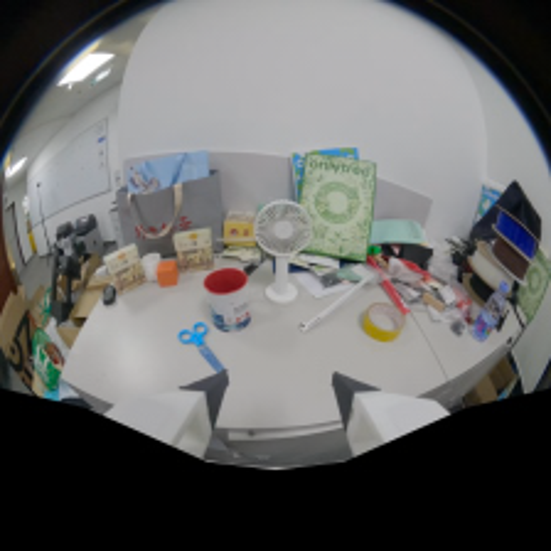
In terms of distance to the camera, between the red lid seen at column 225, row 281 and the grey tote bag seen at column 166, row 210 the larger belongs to the grey tote bag.
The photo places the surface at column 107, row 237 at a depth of 2530 mm.
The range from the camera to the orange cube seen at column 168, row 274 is 488 mm.
